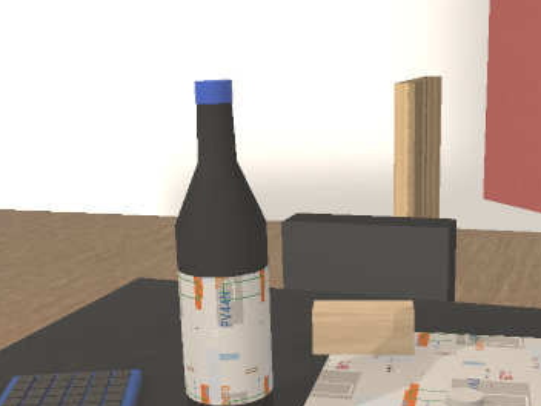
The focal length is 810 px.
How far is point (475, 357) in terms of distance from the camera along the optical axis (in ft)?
2.791

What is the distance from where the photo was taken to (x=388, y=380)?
2.619 feet

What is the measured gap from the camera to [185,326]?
2.189 feet

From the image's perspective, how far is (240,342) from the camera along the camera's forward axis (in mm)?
653

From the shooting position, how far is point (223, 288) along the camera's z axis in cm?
64.2

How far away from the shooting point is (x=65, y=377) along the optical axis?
0.791m

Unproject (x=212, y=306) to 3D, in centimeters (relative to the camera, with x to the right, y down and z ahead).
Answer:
(-4.6, 8.4, 64.5)

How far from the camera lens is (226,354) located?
652 mm

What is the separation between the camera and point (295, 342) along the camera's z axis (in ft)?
3.004

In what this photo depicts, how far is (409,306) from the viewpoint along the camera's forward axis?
0.870 m
